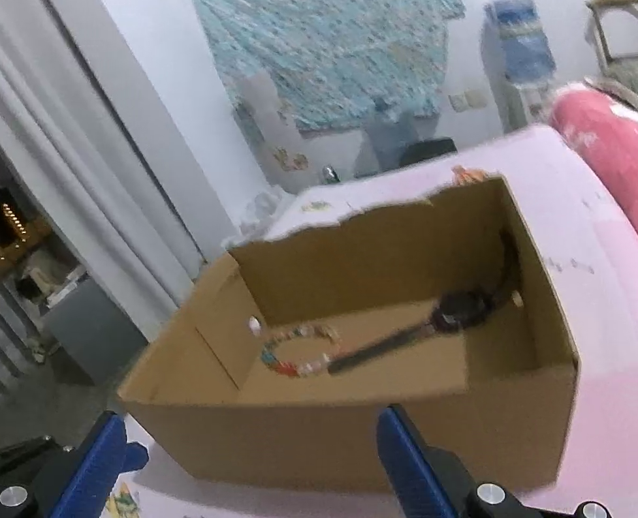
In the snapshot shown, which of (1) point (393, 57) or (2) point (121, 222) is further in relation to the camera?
(1) point (393, 57)

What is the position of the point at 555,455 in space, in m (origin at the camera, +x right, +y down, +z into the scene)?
(0.136, 0.099, 0.175)

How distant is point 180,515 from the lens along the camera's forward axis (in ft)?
0.904

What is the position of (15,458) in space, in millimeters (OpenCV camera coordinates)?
(-167, 109, 156)

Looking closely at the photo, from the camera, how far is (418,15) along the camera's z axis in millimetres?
1670

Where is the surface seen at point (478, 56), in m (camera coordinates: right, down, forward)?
(0.821, -1.012, 1.709)

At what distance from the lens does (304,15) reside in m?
1.801

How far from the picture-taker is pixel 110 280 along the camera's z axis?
1.457m

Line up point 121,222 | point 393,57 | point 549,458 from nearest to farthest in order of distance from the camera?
point 549,458 → point 121,222 → point 393,57

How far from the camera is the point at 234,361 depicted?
40.2cm

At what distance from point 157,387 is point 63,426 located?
1480 millimetres

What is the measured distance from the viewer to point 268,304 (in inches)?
18.00

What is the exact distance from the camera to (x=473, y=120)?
189.9cm

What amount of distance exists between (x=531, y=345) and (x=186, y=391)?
0.991 feet

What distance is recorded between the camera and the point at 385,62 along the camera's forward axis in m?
1.852

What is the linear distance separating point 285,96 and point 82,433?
1914mm

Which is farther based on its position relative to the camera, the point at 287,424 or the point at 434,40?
the point at 434,40

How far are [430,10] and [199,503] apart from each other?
2079 millimetres

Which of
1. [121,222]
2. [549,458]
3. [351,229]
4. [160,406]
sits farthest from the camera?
[121,222]

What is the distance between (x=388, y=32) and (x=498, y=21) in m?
0.564

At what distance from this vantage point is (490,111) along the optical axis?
1850 mm

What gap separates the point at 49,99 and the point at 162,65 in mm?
557
